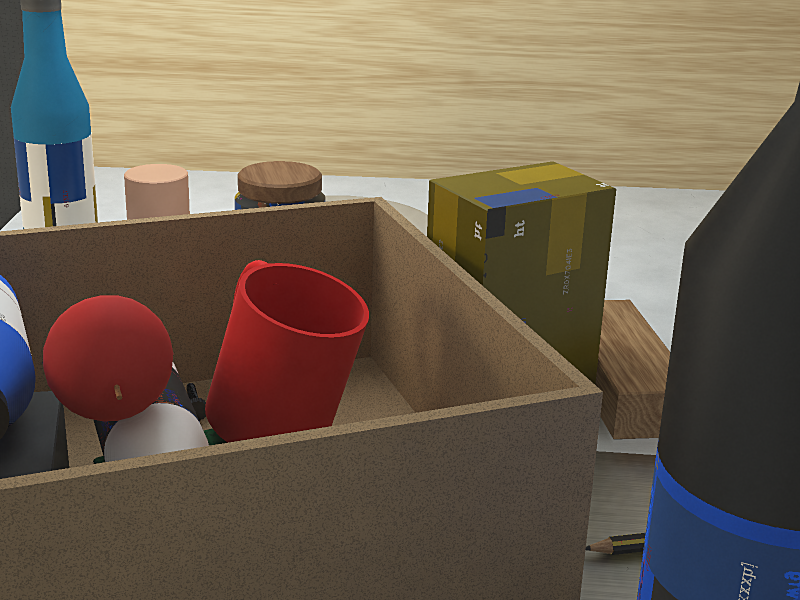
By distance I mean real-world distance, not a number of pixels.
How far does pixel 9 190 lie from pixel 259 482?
9.525 ft

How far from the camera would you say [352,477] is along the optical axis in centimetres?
51.2

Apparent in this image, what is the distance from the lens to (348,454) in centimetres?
50.6

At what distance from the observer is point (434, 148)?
1.230 m

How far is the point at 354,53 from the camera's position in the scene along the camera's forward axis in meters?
1.194

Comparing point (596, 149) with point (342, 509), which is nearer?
point (342, 509)

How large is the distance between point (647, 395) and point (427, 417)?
26.1cm

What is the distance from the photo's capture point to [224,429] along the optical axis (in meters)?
0.652

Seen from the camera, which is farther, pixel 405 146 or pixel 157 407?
pixel 405 146

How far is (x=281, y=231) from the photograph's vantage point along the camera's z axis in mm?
775

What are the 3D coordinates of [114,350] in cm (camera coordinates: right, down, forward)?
(-13.5, 2.4, 55.1)

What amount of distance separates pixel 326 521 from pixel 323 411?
13.9 centimetres

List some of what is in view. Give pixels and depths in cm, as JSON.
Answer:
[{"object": "bolt", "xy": [196, 401], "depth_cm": 73.9}]

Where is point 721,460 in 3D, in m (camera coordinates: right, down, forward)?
(0.106, 0.053, 0.387)

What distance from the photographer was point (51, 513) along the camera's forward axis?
1.527 feet

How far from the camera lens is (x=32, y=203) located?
0.934 metres

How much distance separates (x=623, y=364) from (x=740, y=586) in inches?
14.87
